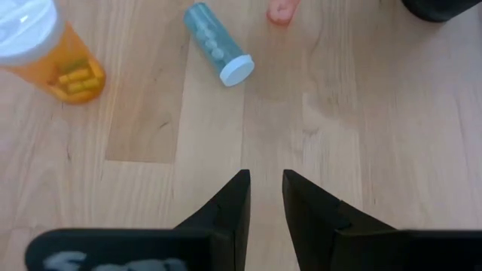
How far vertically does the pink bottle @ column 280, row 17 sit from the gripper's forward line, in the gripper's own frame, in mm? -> The pink bottle @ column 280, row 17 is 79 millimetres up.
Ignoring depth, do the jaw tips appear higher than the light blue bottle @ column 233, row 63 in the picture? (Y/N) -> N.
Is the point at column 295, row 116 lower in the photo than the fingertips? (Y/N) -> N.
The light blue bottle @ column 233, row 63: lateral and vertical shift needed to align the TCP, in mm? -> Move 16 millimetres to the left and 44 millimetres up.
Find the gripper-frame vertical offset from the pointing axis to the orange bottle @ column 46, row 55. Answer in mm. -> Estimate: 52 millimetres up.
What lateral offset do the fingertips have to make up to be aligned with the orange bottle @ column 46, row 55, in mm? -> Approximately 107 millimetres to the left.
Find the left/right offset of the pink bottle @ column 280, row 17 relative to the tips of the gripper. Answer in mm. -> Around 22 millimetres to the right.
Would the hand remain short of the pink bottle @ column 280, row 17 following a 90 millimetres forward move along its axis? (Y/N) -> Y
